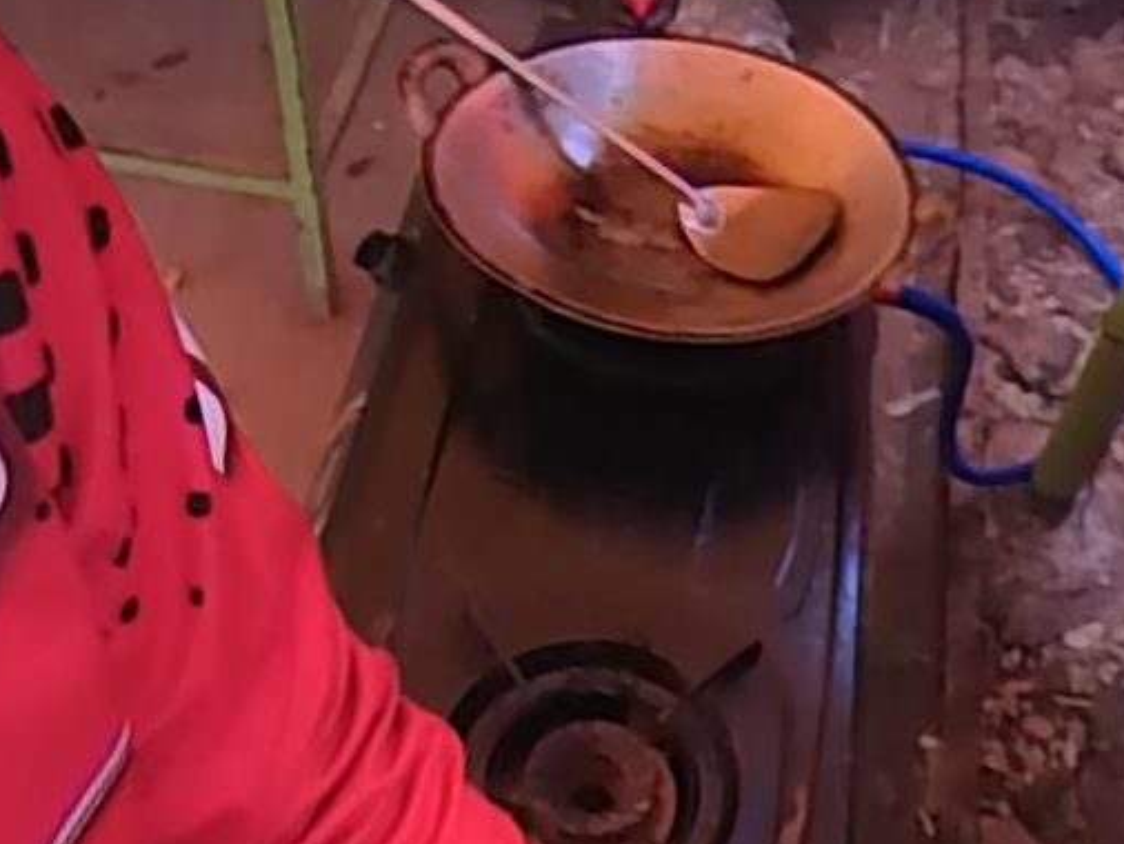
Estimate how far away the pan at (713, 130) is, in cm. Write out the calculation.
Endpoints: (423, 182), (913, 182)
Physical size ≈ 34.6 cm
Size in pixels = 913 − 423 = 490 px
Focal length ≈ 1540 px
Distance = focal length × physical size ÷ size in pixels = 1540 × 34.6 ÷ 490 = 108.7 cm
